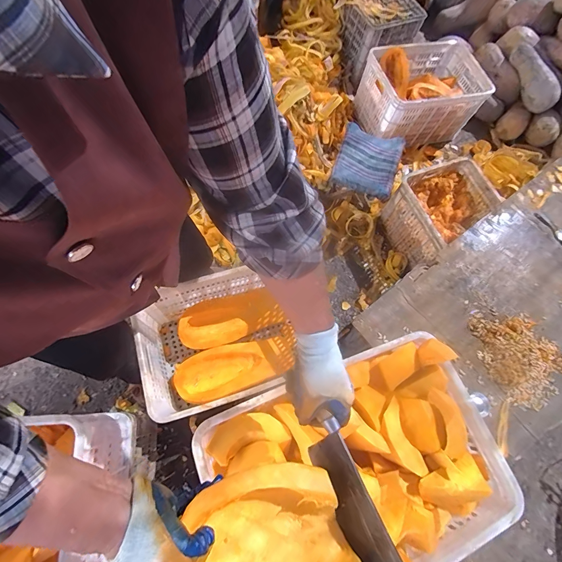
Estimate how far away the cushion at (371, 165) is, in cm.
126.4
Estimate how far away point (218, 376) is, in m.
1.040
